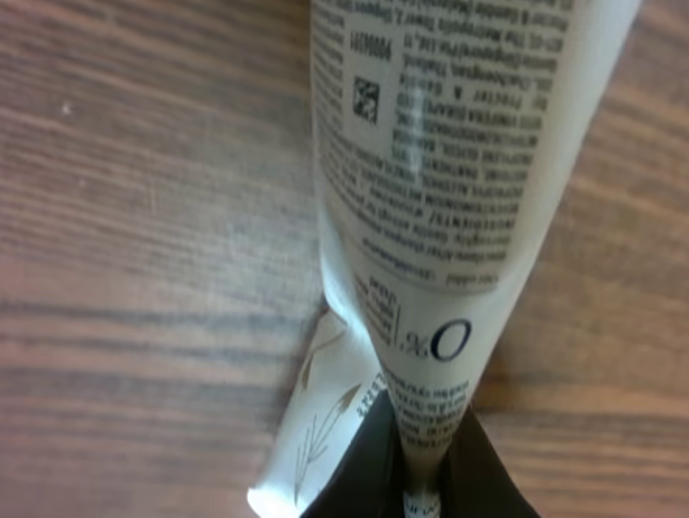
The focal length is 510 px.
The TCP must translate sideways to align with the white tube @ (468, 42), by 0.3 inches to the right.
On the wrist cam picture, the white tube @ (468, 42) is away from where the fingers aim, vertically, by 2.6 inches up.
